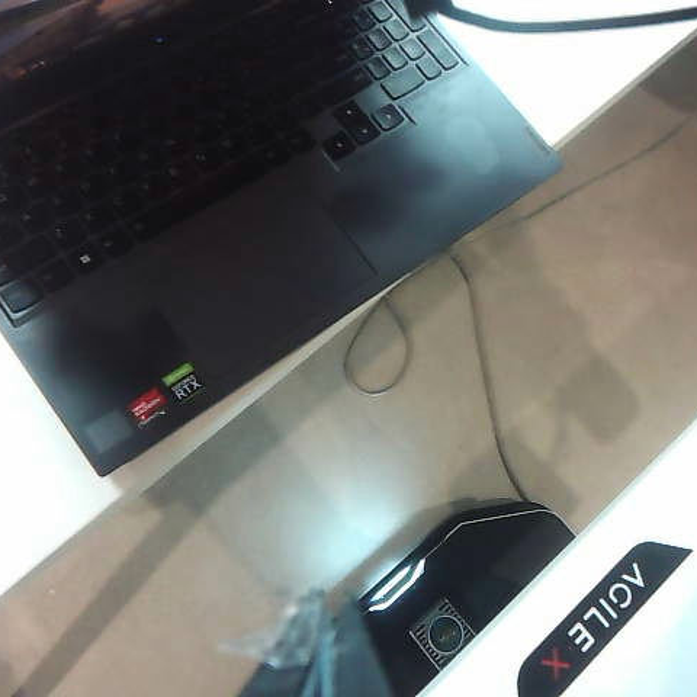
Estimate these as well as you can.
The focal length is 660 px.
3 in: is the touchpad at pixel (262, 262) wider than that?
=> Yep
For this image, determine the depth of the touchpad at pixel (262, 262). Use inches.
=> Estimated at 15.9 in.
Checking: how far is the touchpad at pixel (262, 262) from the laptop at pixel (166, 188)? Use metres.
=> Looks like 0.076 m.
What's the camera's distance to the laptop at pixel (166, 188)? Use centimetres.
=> Depth: 41.0 cm.
